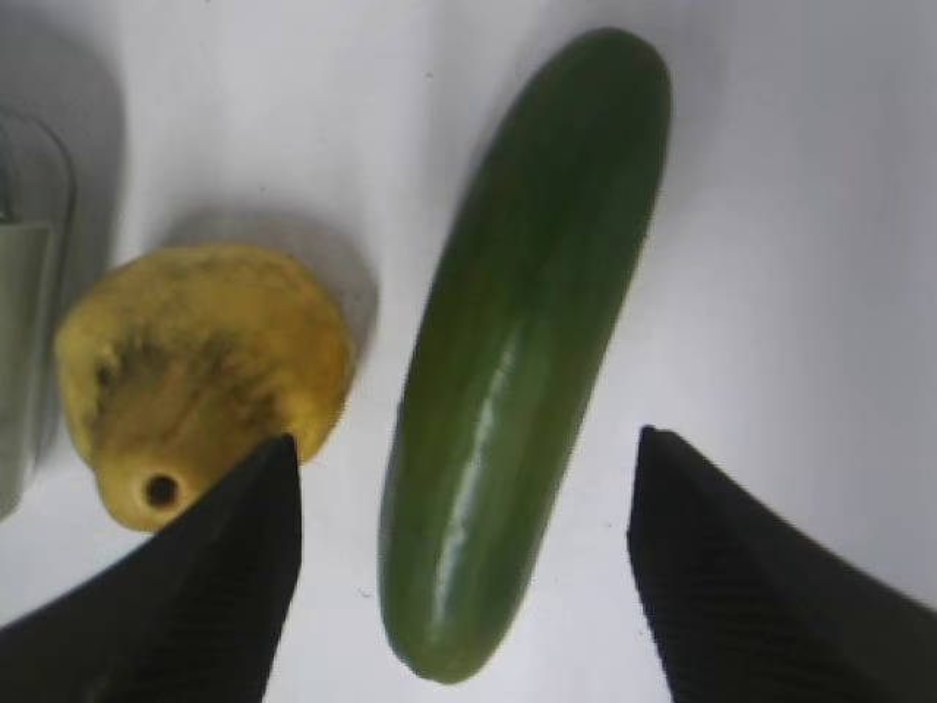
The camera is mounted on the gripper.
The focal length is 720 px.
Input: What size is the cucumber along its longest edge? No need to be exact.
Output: About 7 inches
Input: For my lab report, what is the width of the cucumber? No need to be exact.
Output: About 2 inches
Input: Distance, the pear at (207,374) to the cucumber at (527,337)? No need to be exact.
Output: About 3 inches
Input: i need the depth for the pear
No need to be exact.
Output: About 6 inches
